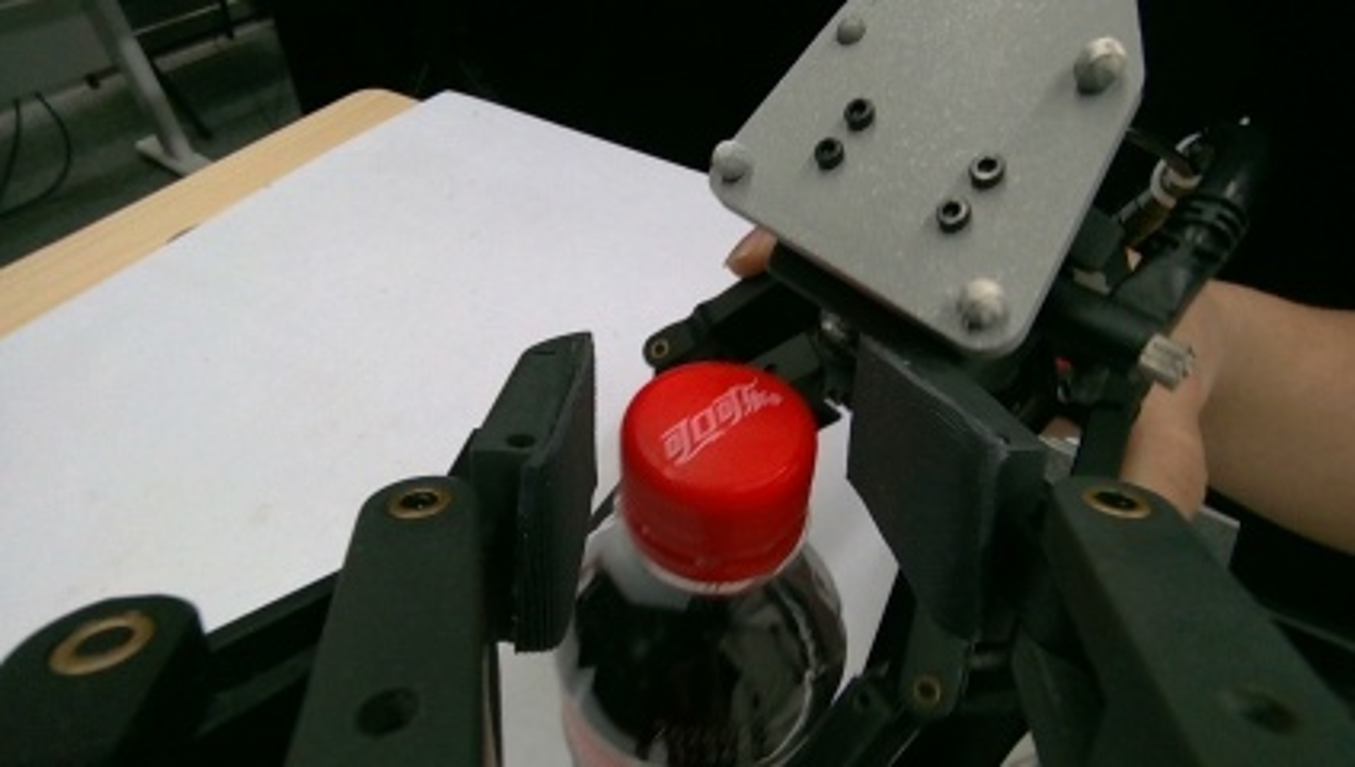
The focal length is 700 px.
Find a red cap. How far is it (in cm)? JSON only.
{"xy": [717, 426], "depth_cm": 10.8}
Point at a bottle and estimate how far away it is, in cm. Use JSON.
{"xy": [704, 647], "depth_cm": 12.6}
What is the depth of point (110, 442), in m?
0.35
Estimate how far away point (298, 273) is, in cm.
44.0
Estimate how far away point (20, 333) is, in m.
0.39
